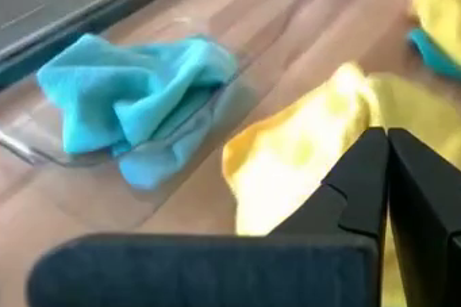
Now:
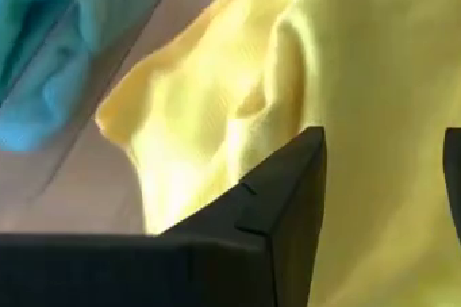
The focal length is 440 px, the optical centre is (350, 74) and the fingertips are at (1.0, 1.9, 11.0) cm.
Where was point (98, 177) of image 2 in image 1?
[187, 212]
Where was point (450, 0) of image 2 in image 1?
[435, 114]
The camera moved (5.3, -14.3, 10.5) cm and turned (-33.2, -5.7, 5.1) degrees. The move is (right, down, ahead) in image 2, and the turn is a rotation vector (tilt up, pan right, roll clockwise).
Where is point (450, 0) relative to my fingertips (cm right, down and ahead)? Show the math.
In image 1: (435, 114)
Lens distortion: small
Corrected for the turn = (435, 114) rotated by (33.2, 5.7, -5.1) degrees = (489, -175)
Disparity in y = -175 − 0 = -175 px
Pixels from centre = -175 − 74 = -249 px
Depth = (focal length × move down − pixels from centre × move ahead) / disparity = (440 × (-14.3) − (-249) × 10.5) / (-175) = (-6292 − (-2614.5)) / (-175) = -3677.5 / (-175) = 21.0 cm
Right of the camera = (x − centre x) × depth / focal length = (450 − 350) × 21.0 / 440 = 4.8 cm
Down from the camera = (y − centre y) × depth / focal length = (0 − 74) × 21.0 / 440 = -3.5 cm
From the fingertips = (right, down, depth) − fingertips = (4.8, -3.5, 21.0) − (1.0, 1.9, 11.0) = (3.8, -5.4, 10.0) cm
Would the fingertips close on that exact spot? no
